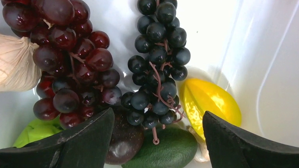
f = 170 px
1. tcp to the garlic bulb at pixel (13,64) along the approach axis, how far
1.6 cm
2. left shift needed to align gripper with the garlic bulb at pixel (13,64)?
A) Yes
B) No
A
